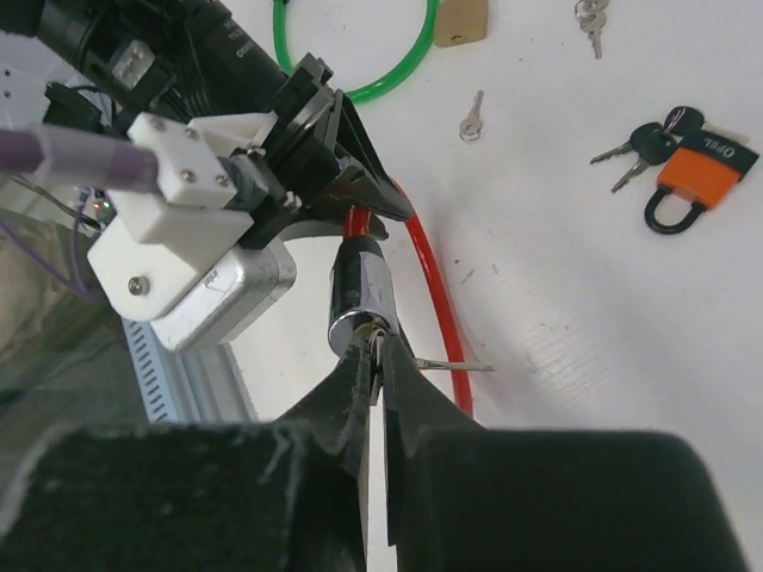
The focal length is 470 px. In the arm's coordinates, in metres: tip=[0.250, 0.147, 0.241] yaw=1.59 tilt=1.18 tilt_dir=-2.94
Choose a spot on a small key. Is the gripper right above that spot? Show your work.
Small key: pixel (658, 148)
Going straight down, the gripper lands at: (499, 384)
Gap right in the image ≈ 0.127 m
Gap up in the image ≈ 0.166 m
Image right, in the arm's axes = (cos(yaw), sin(yaw)) = (cos(1.59), sin(1.59)) = (-0.019, 1.000)
Image up, in the arm's axes = (-sin(yaw), cos(yaw)) = (-1.000, -0.019)
Move = gap right · image right + gap up · image up = 0.127 · (-0.019, 1.000) + 0.166 · (-1.000, -0.019) = (-0.168, 0.124) m
Target = tip + move = (0.250, 0.147) + (-0.168, 0.124) = (0.082, 0.271) m
Distance to move = √((-0.168)² + 0.124²) = 0.209 m
Lined up (within 0.02 m)? 0.209 ≥ 0.02, so no
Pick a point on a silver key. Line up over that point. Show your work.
Silver key: pixel (470, 128)
Going straight down, the gripper lands at: (499, 384)
Gap right in the image ≈ -0.011 m
Gap up in the image ≈ 0.223 m
Image right, in the arm's axes = (cos(yaw), sin(yaw)) = (cos(1.59), sin(1.59)) = (-0.019, 1.000)
Image up, in the arm's axes = (-sin(yaw), cos(yaw)) = (-1.000, -0.019)
Move = gap right · image right + gap up · image up = -0.011 · (-0.019, 1.000) + 0.223 · (-1.000, -0.019) = (-0.223, -0.015) m
Target = tip + move = (0.250, 0.147) + (-0.223, -0.015) = (0.027, 0.132) m
Distance to move = √((-0.223)² + (-0.015)²) = 0.224 m
Lined up already (within 0.02 m)? 0.224 ≥ 0.02, so no
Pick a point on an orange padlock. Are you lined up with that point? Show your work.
Orange padlock: pixel (708, 163)
Going straight down, the gripper lands at: (499, 384)
Gap right in the image ≈ 0.152 m
Gap up in the image ≈ 0.141 m
Image right, in the arm's axes = (cos(yaw), sin(yaw)) = (cos(1.59), sin(1.59)) = (-0.019, 1.000)
Image up, in the arm's axes = (-sin(yaw), cos(yaw)) = (-1.000, -0.019)
Move = gap right · image right + gap up · image up = 0.152 · (-0.019, 1.000) + 0.141 · (-1.000, -0.019) = (-0.144, 0.149) m
Target = tip + move = (0.250, 0.147) + (-0.144, 0.149) = (0.106, 0.296) m
Distance to move = √((-0.144)² + 0.149²) = 0.207 m
Lined up (within 0.02 m)? 0.207 ≥ 0.02, so no
